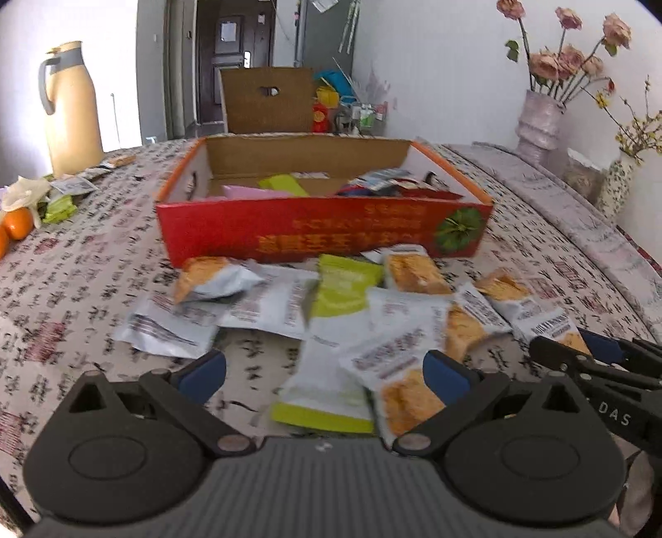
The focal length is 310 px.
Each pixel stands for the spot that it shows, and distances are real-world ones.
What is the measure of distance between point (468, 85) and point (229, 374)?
54.98 inches

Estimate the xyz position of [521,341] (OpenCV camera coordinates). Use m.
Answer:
(0.171, 0.056, 0.227)

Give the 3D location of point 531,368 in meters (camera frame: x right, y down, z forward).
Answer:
(0.168, 0.074, 0.204)

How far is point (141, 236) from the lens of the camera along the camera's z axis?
1.008ft

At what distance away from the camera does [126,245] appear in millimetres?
292

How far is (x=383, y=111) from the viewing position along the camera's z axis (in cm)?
191.8

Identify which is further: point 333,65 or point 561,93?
point 333,65

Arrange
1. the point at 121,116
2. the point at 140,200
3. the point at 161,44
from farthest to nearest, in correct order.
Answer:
the point at 161,44
the point at 121,116
the point at 140,200

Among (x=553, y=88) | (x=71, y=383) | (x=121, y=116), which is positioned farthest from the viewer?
(x=121, y=116)

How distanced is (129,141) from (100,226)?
8.610ft

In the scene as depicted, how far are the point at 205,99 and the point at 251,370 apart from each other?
4829mm

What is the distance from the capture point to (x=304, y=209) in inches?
9.77

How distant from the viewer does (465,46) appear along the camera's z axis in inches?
38.11

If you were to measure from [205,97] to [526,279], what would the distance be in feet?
15.835

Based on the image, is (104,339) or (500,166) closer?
(104,339)

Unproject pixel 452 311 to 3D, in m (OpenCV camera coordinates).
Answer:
(0.104, 0.028, 0.237)

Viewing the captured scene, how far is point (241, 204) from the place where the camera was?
235 mm

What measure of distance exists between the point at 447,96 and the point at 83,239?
59.06 inches

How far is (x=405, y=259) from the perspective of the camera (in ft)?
0.835

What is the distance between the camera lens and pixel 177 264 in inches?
10.44

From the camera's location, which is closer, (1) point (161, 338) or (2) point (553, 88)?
(1) point (161, 338)

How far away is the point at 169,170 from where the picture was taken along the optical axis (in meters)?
0.468

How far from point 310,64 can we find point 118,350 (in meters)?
3.116
